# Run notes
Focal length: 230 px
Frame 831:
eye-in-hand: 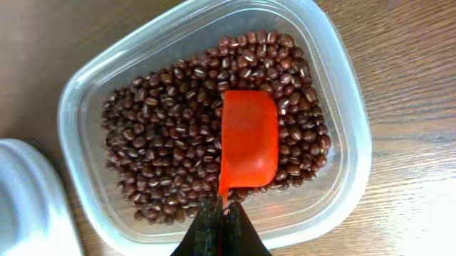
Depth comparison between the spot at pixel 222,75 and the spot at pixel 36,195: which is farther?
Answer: The spot at pixel 36,195
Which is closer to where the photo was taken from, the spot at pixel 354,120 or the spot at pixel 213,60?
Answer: The spot at pixel 354,120
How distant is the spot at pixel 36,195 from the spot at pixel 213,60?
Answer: ~238 millimetres
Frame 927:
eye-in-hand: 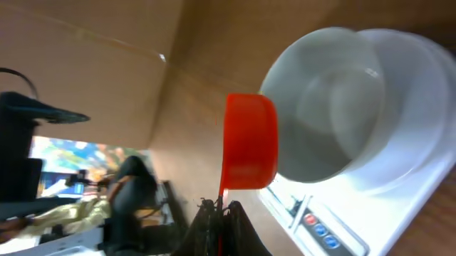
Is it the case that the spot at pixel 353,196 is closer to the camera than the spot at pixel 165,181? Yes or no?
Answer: Yes
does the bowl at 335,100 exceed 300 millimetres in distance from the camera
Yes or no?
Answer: No
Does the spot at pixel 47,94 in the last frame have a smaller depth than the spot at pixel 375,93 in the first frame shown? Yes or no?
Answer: No
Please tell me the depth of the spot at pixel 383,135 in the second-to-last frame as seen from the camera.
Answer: ~146 millimetres
